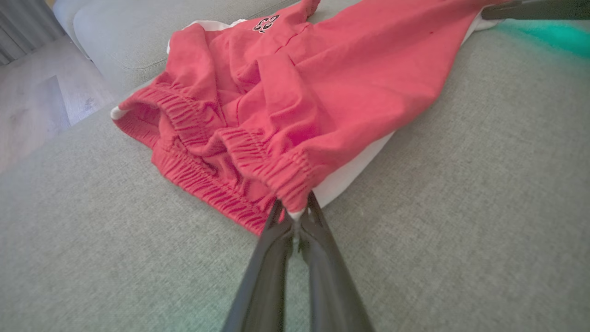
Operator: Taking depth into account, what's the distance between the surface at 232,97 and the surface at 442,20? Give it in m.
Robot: 0.199m
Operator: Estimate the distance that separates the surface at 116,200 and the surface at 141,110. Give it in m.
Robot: 0.067m
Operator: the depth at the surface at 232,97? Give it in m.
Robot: 0.166m
